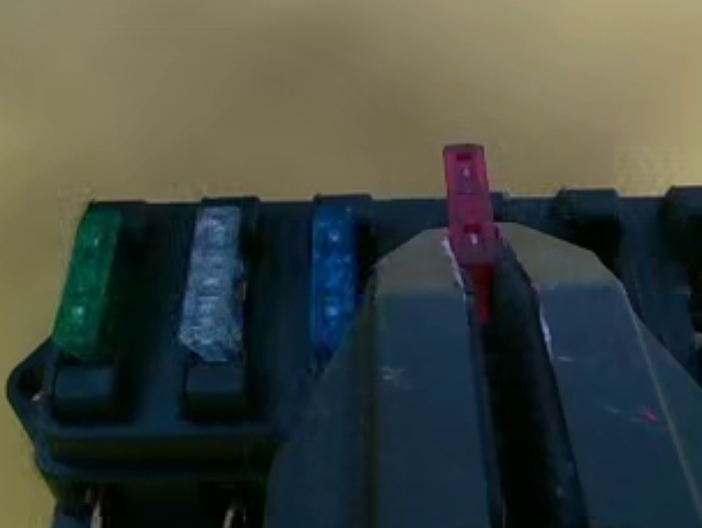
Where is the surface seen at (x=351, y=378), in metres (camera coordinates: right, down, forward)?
(0.000, 0.009, 0.071)

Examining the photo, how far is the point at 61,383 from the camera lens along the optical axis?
0.397ft

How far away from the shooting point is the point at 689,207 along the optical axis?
0.129 meters

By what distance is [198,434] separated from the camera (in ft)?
0.393

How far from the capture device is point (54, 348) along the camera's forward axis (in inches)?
4.89

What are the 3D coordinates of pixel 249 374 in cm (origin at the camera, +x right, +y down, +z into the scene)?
(-1.3, 1.4, 12.2)

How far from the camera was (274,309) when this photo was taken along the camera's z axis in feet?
0.423

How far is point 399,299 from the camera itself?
0.245 feet

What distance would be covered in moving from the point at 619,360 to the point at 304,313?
0.210 ft

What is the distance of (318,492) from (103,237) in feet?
0.251

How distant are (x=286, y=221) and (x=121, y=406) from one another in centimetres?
3.5

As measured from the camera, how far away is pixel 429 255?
91 mm

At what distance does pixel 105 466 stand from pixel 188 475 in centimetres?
1.1

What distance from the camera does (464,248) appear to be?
3.91 inches

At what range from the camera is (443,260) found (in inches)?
3.41

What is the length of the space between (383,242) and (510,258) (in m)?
0.043

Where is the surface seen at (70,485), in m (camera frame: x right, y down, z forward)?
(-0.037, 0.029, 0.127)
